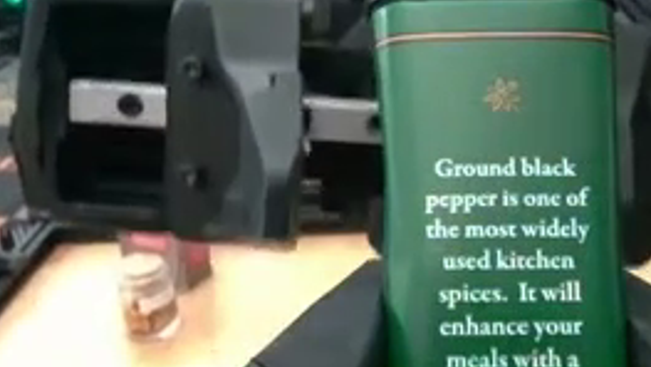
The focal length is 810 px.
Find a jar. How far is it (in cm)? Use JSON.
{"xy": [147, 288], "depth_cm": 58.9}
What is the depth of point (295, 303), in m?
0.639
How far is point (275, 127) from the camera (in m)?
0.137
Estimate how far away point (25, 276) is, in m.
0.693
